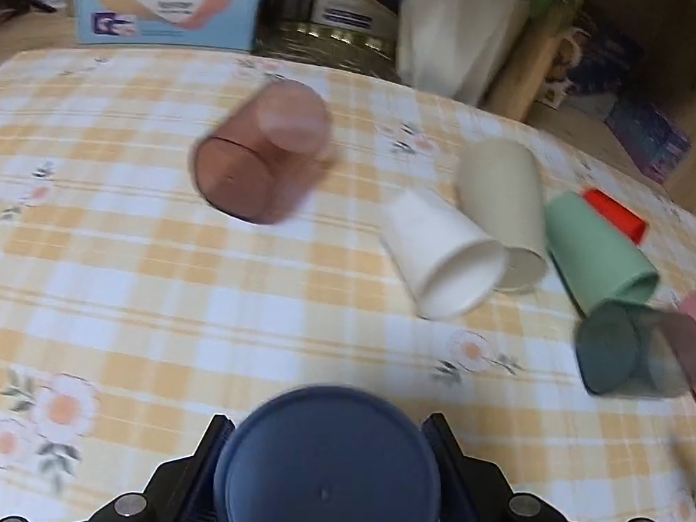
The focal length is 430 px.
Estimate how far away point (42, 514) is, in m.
0.157
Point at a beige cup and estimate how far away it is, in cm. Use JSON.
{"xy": [498, 172], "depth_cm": 29.1}
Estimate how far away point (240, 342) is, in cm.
23.6
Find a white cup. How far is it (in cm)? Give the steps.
Position in the image: (470, 270)
Edge pixels: (384, 220), (484, 298)
Size in the image = √((484 - 384)² + (298 - 220)²) = 127 px
Real size ≈ 8.4 cm
Depth = focal length × real size / size in the image = 430 × 8.4 / 127 = 28.4 cm
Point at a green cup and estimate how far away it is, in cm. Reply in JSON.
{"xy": [599, 264], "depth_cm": 27.5}
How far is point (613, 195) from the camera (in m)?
0.470
